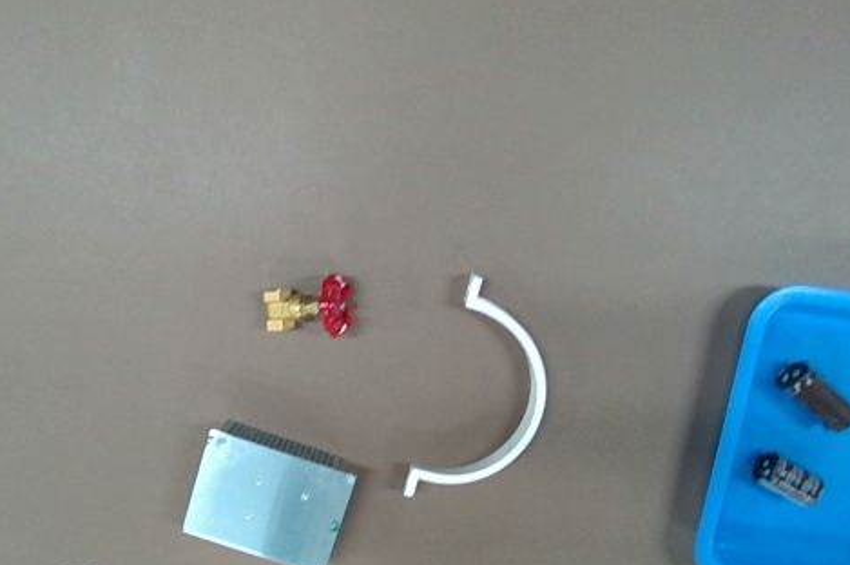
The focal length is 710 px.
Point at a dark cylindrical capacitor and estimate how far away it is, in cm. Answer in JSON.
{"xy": [798, 377], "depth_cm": 57.6}
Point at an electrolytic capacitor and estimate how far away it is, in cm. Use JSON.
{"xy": [776, 475], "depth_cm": 58.6}
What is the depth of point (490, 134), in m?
0.576
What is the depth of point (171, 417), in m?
0.634
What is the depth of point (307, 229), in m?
0.598
